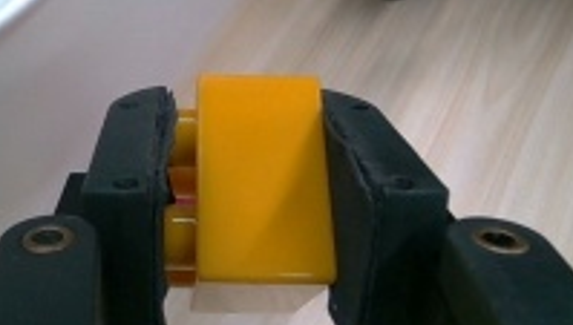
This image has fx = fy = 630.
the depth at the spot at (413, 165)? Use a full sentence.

The spot at (413, 165) lies at roughly 8.3 centimetres from the camera.

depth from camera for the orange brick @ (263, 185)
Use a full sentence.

Measured from the camera, the orange brick @ (263, 185) is 9.3 centimetres away.

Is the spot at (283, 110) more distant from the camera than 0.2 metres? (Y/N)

N

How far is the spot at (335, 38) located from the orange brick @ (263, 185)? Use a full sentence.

In the real scene, the spot at (335, 38) and the orange brick @ (263, 185) are separated by 23.0 centimetres, point to point.

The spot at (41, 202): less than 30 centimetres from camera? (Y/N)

Y

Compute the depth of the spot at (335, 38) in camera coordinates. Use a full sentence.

From the lens, the spot at (335, 38) is about 31.2 centimetres away.

